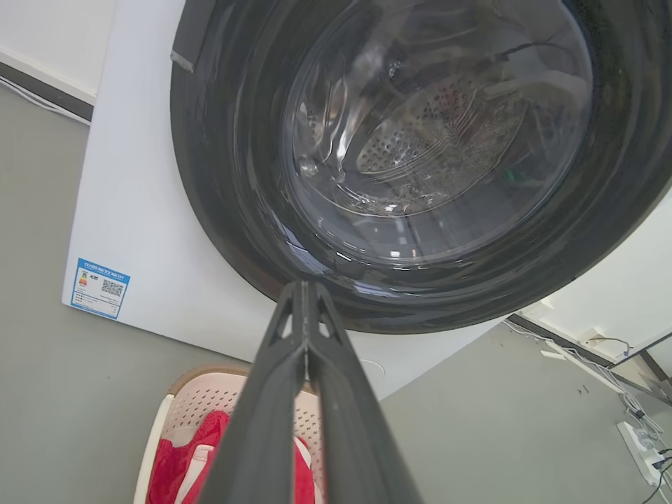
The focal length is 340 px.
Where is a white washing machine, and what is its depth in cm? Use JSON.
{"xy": [418, 151], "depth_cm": 35.9}
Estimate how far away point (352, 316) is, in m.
0.419
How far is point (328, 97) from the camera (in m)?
0.317
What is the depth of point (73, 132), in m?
0.687
